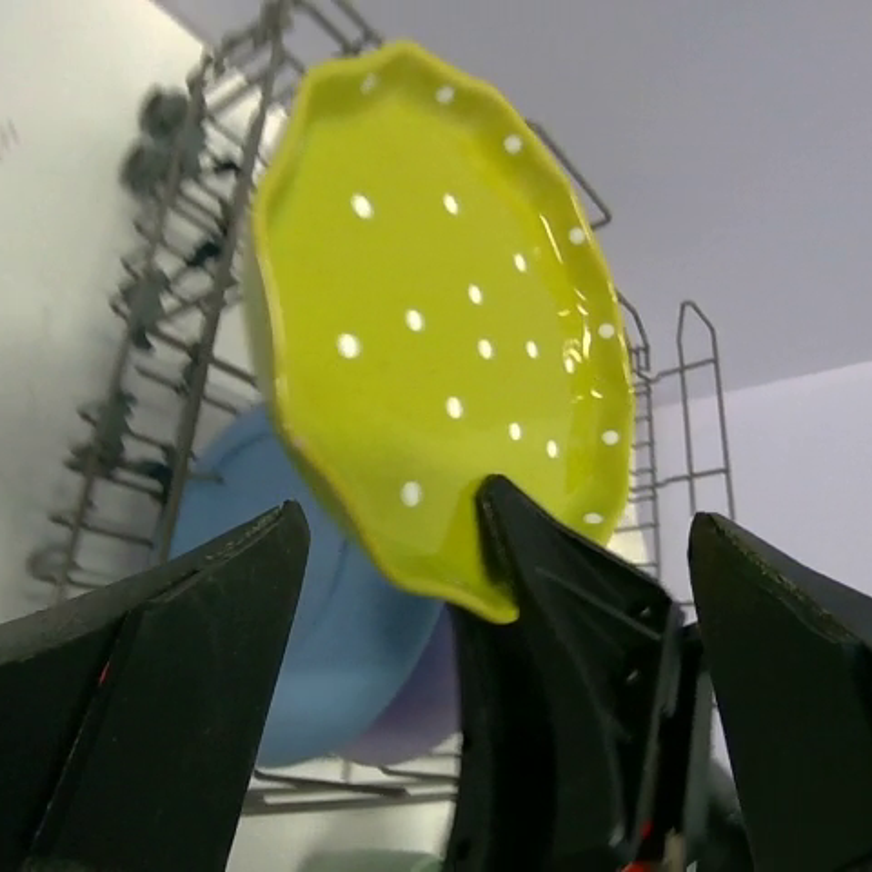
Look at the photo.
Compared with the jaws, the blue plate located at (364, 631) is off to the left.
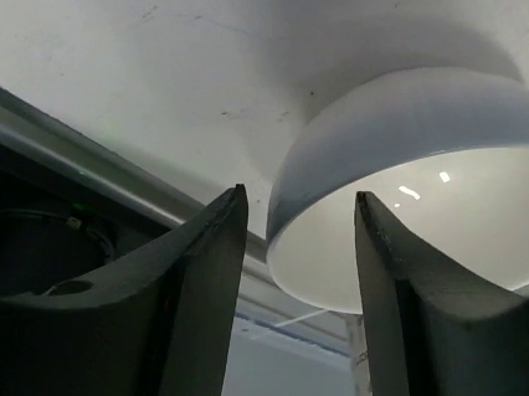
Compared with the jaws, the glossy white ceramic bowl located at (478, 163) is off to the right.
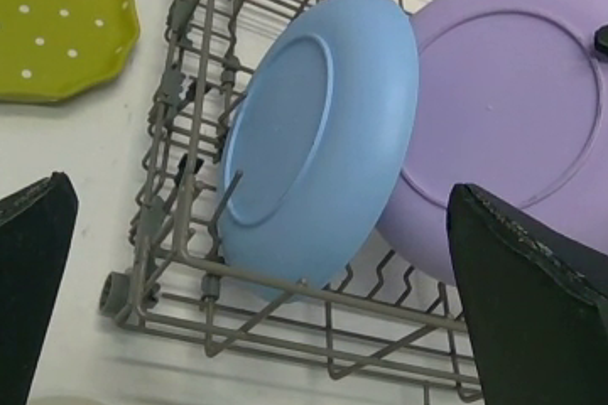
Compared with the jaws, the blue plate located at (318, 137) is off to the right.
